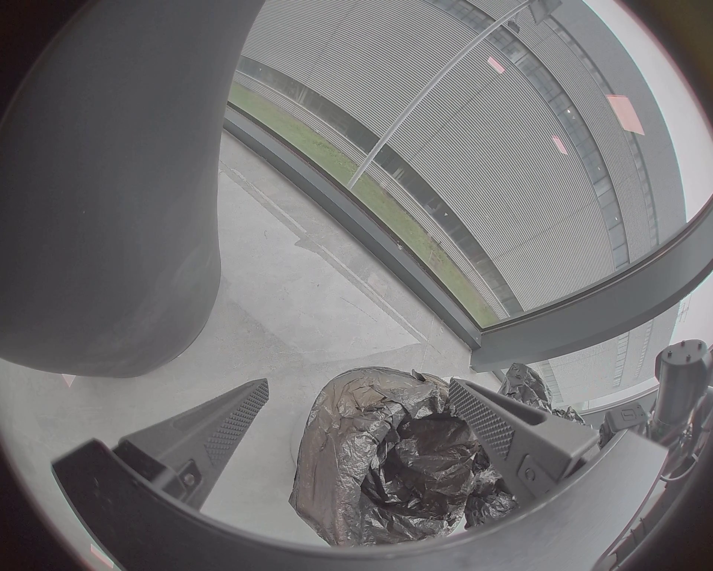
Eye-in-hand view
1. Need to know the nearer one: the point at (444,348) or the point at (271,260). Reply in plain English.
The nearer one is the point at (271,260).
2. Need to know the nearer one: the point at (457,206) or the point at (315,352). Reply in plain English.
The nearer one is the point at (315,352).
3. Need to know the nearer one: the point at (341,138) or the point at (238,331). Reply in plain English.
The nearer one is the point at (238,331).
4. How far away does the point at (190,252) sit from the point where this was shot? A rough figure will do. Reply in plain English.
Its depth is about 14 centimeters.
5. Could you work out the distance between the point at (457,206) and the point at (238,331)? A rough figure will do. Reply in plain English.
roughly 59 centimeters
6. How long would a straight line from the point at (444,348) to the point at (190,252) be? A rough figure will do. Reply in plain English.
66 centimeters
